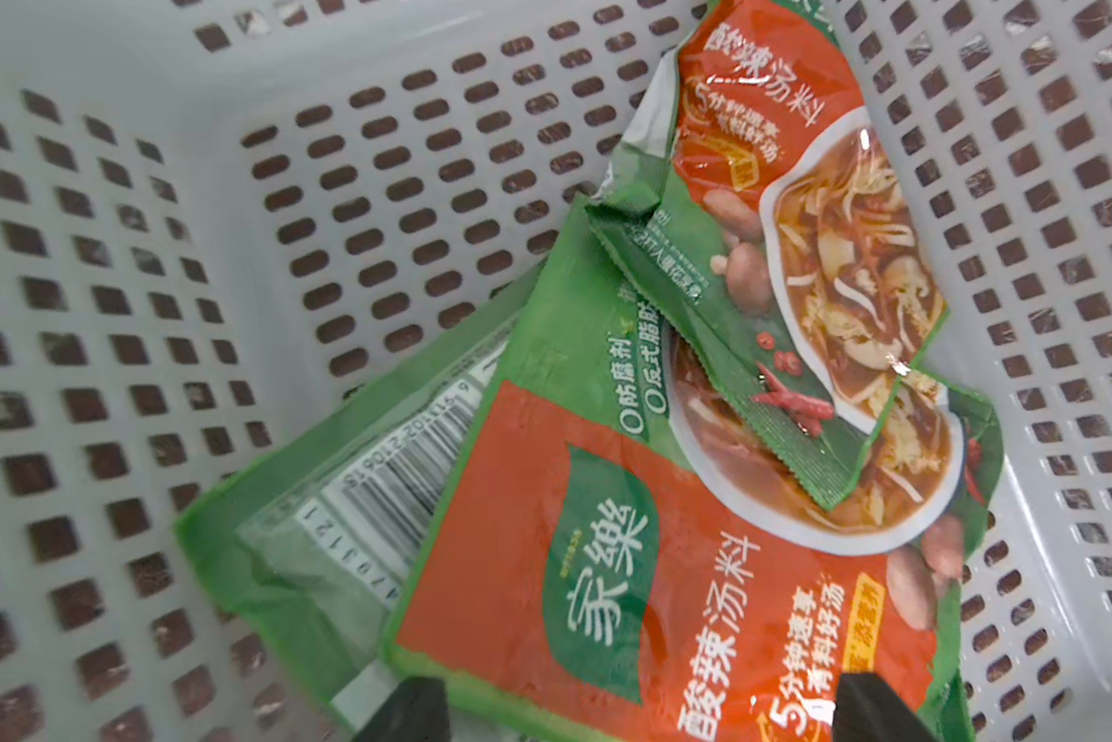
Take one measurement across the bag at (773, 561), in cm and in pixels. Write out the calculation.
True size ≈ 13.1 cm
Endpoints: (470, 434), (958, 639)
Size in pixels = √((958 - 470)² + (639 - 434)²) = 529 px
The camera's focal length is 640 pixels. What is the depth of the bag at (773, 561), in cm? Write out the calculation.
Depth = focal length × true size / size in pixels = 640 × 13.1 / 529 = 15.8 cm
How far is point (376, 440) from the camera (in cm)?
14.3
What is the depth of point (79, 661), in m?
0.104
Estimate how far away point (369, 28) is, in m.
0.184
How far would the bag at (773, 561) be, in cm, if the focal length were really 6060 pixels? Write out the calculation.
Depth = focal length × true size / size in pixels = 6060 × 13.1 / 529 = 150.1 cm
